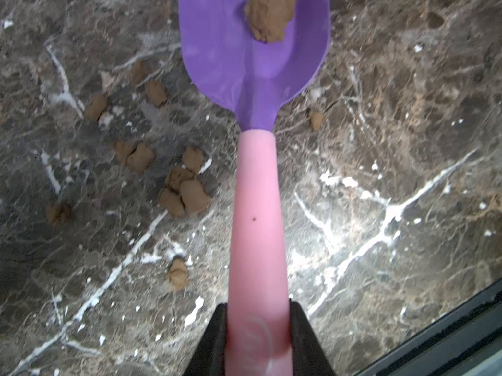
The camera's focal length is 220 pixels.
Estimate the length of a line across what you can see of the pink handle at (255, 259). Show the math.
Real size ≈ 2.1 cm
Endpoints: (230, 259), (285, 259)
Size in pixels = 285 - 230 = 55 px
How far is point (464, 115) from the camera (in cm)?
21.4
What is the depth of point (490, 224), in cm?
21.8
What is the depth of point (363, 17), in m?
0.21
